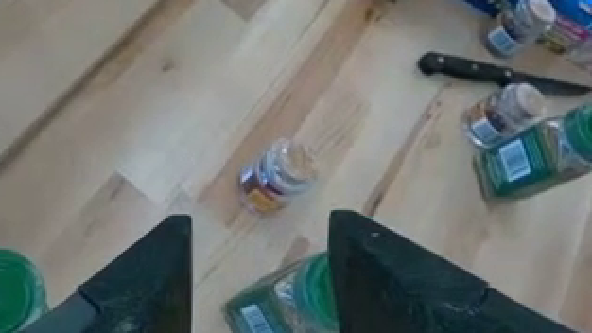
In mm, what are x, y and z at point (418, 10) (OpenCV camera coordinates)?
(118, -153, 618)

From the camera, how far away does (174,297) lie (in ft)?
0.268

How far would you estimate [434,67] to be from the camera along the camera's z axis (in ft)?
1.917

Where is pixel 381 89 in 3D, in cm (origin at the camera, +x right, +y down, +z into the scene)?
(7.2, -6.8, 55.4)

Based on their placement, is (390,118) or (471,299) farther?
(390,118)

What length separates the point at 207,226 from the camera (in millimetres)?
429

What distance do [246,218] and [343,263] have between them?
0.350 m

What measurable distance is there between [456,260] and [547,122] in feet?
0.425

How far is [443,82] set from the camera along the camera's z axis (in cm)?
59.4

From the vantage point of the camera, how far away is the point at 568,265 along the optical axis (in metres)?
0.579

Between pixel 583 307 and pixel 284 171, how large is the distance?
318mm

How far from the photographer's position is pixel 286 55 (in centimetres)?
51.9

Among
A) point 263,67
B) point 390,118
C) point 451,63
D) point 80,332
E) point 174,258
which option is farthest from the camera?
point 451,63

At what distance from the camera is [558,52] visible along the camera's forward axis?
68.4 cm

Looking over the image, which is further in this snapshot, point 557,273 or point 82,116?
point 557,273

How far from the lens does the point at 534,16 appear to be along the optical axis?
604 millimetres

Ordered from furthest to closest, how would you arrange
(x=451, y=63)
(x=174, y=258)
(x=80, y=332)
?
1. (x=451, y=63)
2. (x=174, y=258)
3. (x=80, y=332)

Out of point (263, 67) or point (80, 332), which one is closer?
point (80, 332)

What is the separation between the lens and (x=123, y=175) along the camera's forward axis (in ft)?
1.355

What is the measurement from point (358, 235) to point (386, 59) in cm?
49.3

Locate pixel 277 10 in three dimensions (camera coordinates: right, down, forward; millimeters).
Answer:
(-18, -136, 534)

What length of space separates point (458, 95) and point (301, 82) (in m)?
0.166

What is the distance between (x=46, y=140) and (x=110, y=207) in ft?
0.206
